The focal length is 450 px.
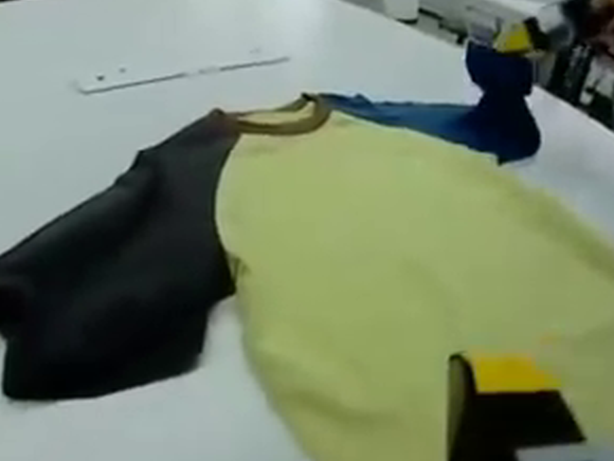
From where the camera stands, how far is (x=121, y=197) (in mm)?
286

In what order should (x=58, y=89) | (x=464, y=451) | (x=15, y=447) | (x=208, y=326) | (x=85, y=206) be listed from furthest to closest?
(x=58, y=89), (x=85, y=206), (x=208, y=326), (x=15, y=447), (x=464, y=451)

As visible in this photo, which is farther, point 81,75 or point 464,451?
point 81,75

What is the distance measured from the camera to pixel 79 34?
0.59 metres

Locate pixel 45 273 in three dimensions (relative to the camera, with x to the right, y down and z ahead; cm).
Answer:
(-14.0, 2.7, 21.3)

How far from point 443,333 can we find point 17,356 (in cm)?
24.1

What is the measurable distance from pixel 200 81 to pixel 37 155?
232 mm

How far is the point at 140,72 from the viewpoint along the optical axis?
49.3 centimetres

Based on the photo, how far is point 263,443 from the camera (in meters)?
0.20

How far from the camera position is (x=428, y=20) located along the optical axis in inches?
174.75

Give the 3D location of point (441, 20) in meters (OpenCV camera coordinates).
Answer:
(1.619, -2.216, 4.439)

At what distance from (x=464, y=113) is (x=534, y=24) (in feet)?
0.49

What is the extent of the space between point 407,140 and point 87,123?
32.2cm

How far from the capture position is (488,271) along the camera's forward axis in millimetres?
324

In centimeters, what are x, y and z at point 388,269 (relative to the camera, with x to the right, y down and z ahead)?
(5.7, 2.7, 30.4)

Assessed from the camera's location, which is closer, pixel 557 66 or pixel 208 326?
pixel 208 326

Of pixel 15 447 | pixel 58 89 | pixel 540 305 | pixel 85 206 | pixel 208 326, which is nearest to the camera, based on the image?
pixel 15 447

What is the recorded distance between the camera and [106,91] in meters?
0.44

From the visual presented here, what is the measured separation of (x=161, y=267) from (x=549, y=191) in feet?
1.34

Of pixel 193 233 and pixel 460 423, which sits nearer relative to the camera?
pixel 460 423

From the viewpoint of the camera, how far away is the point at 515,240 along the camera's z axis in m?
0.36

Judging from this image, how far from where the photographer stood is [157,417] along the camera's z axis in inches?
7.61

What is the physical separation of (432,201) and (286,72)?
0.964ft
